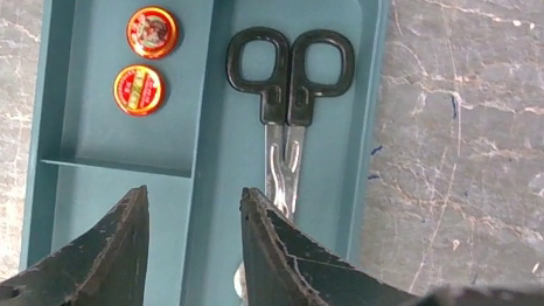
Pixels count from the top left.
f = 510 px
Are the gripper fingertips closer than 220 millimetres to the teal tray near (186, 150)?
Yes.
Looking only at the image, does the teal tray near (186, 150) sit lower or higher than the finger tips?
Higher.
